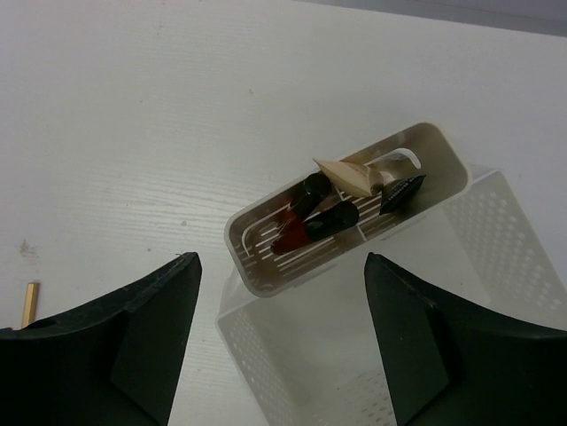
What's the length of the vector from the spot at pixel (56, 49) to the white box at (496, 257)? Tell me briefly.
Around 41.2cm, point to point.
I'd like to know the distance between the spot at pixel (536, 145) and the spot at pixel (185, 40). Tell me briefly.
About 33.3cm apart.
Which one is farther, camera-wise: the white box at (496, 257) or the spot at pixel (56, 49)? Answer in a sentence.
The spot at pixel (56, 49) is more distant.
